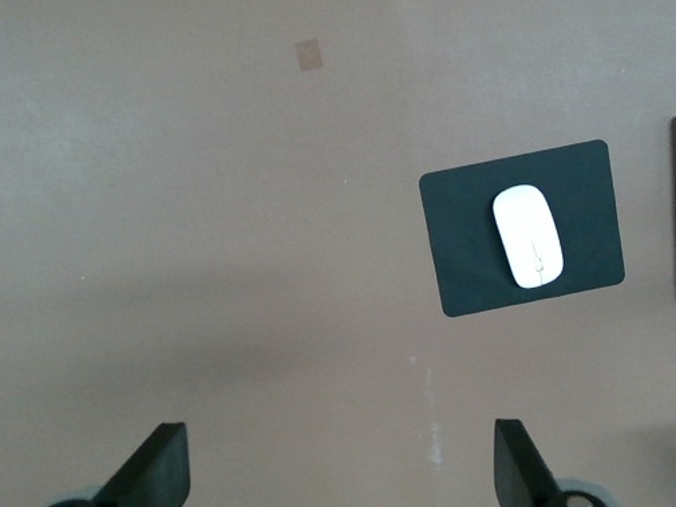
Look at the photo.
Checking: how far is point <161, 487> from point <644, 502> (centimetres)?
About 66.3 centimetres apart.
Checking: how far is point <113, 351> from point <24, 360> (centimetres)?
About 10.1 centimetres apart.
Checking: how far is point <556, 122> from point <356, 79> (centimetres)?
About 21.5 centimetres apart.
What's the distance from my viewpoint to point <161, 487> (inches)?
5.4 inches or so.
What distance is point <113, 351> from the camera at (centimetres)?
60.3 centimetres.
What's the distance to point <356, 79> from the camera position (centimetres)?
Approximately 53.0 centimetres.
